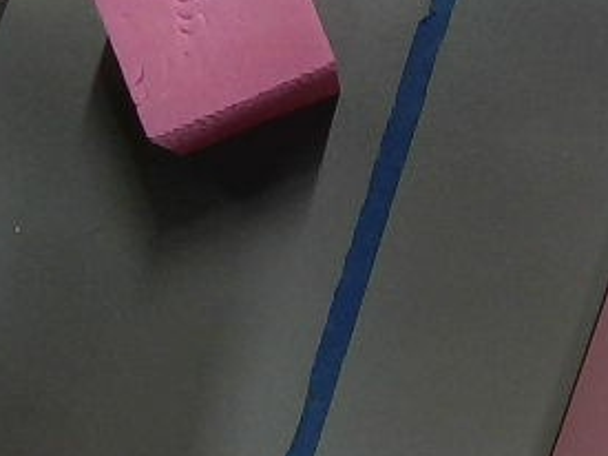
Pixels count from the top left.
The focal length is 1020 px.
Point (155, 434) is at a depth of 365 mm.
Between point (237, 23) and point (105, 308), the one that lies farther from the camera is point (105, 308).
The real-world distance between point (379, 147) and point (98, 34) is approximately 107 mm.
